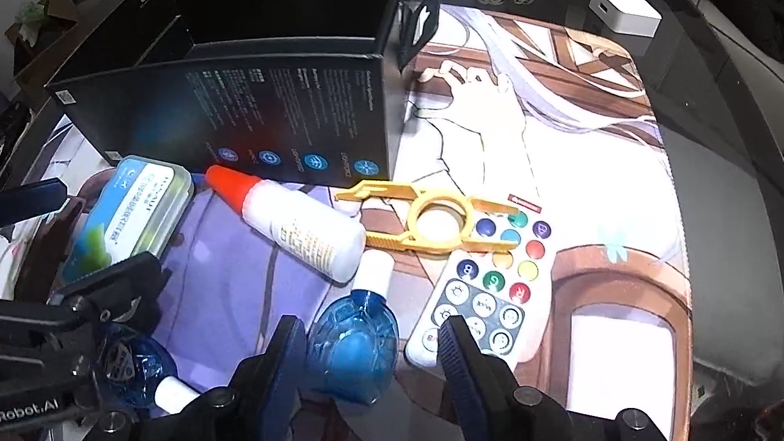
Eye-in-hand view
Because of the black box at [266, 62], which side of the frame is the risky lane, left or right?
Answer: left
If something struck the black box at [266, 62] on its left as seen in the photo, would the black box at [266, 62] move toward the middle or the edge of the frame?
Answer: the middle
